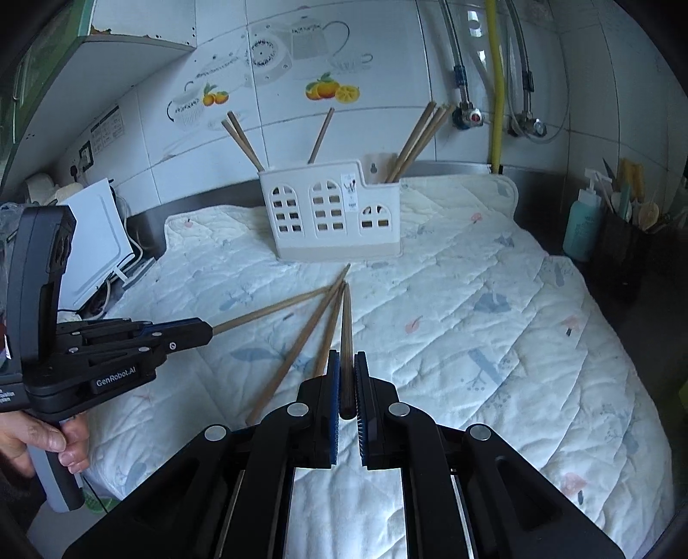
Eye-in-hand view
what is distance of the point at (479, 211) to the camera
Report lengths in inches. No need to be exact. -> From the lens, the point at (479, 211) is about 18 inches away.
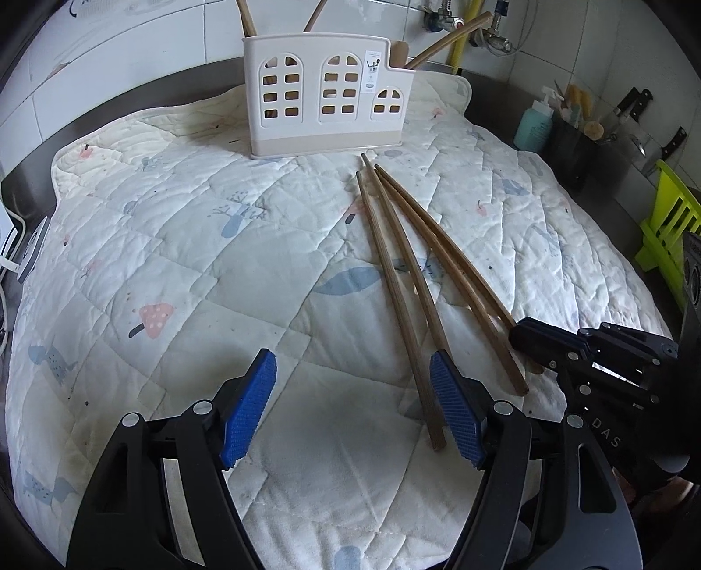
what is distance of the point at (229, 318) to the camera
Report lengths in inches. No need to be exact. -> From the lens, the point at (229, 318) is about 6 inches away.
